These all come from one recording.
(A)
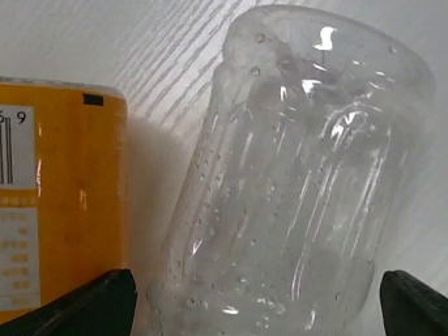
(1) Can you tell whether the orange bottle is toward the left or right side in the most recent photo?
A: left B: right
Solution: A: left
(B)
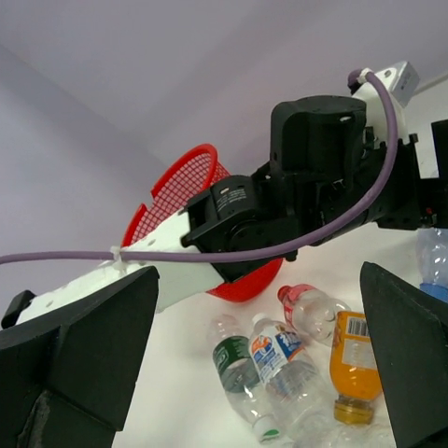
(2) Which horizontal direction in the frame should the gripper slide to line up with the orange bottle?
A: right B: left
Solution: A: right
